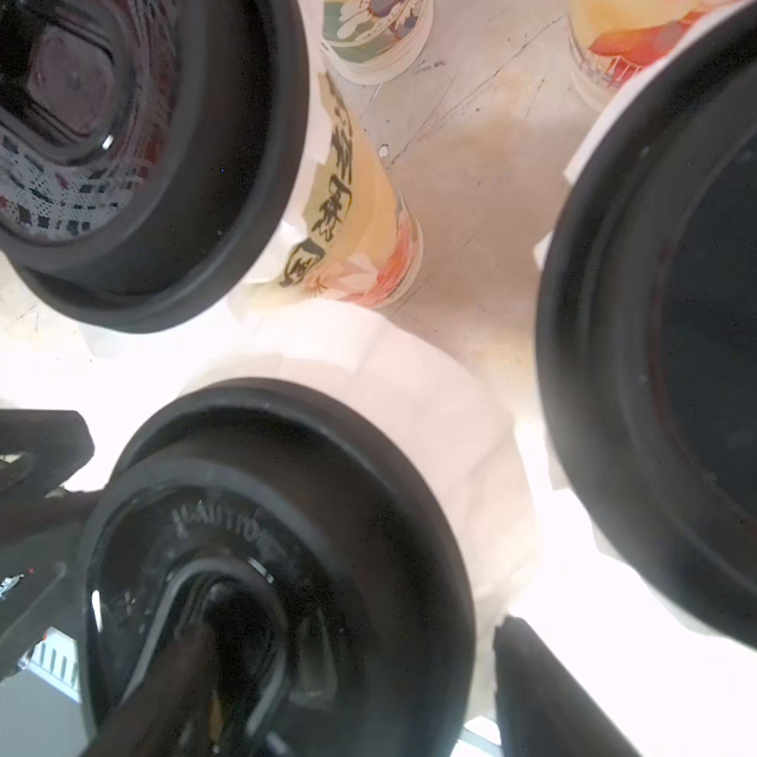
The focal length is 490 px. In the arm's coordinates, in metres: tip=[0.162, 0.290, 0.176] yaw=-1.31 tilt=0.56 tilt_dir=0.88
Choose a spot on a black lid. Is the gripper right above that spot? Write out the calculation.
Black lid: pixel (115, 77)
Going straight down, the gripper lands at: (354, 664)
Gap right in the image ≈ -0.039 m
Gap up in the image ≈ 0.102 m
Image right, in the arm's axes = (cos(yaw), sin(yaw)) = (cos(-1.31), sin(-1.31)) = (0.258, -0.966)
Image up, in the arm's axes = (-sin(yaw), cos(yaw)) = (0.966, 0.258)
Move = gap right * image right + gap up * image up = -0.039 * (0.258, -0.966) + 0.102 * (0.966, 0.258) = (0.088, 0.064) m
Goal = tip + move = (0.162, 0.290) + (0.088, 0.064) = (0.250, 0.354) m
Length of the move = sqrt(0.088^2 + 0.064^2) = 0.109 m
Lined up (within 0.02 m)? 0.109 >= 0.02, so no
